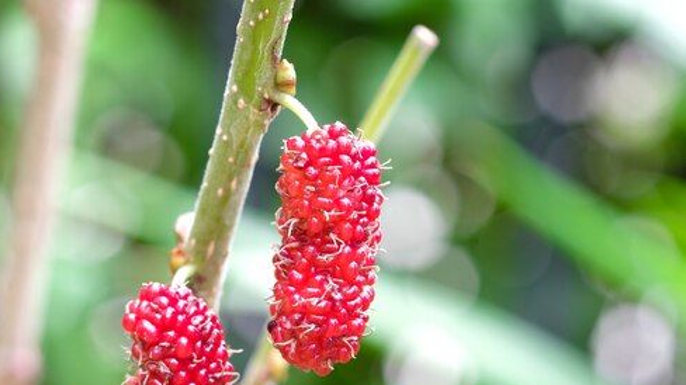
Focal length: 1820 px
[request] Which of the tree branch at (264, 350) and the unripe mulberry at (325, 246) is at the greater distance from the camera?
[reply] the tree branch
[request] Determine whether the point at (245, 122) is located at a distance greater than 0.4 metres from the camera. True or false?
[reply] false
